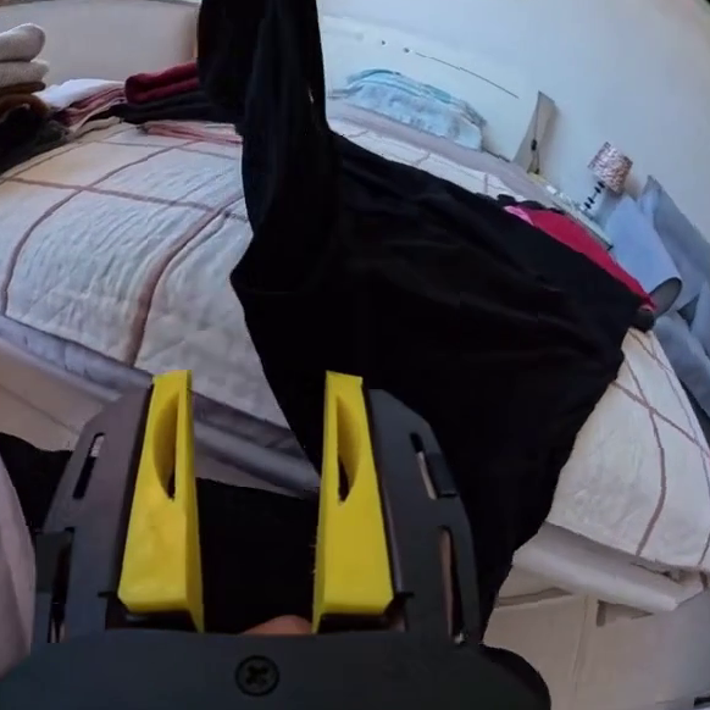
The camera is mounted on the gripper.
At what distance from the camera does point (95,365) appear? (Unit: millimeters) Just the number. 272
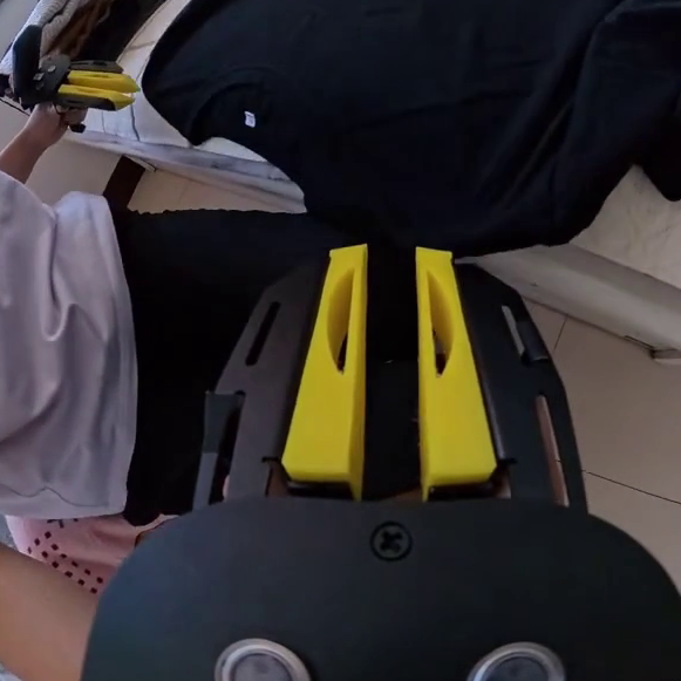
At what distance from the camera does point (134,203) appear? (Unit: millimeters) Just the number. 1443
